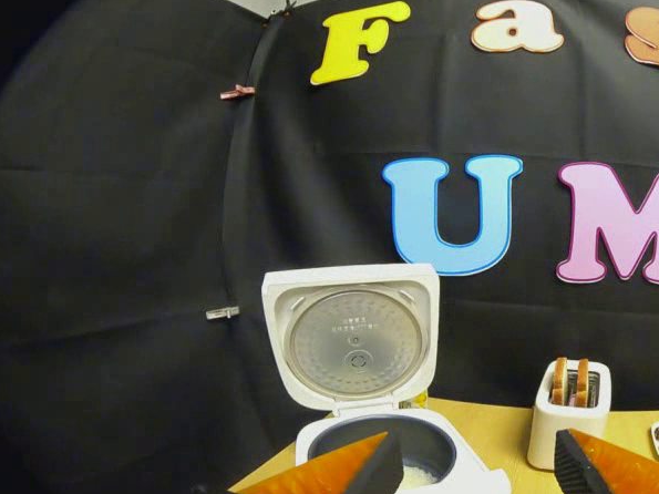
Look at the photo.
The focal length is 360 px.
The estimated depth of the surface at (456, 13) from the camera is 73.6cm.
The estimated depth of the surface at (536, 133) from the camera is 65.3cm.
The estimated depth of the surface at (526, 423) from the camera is 58.1cm.
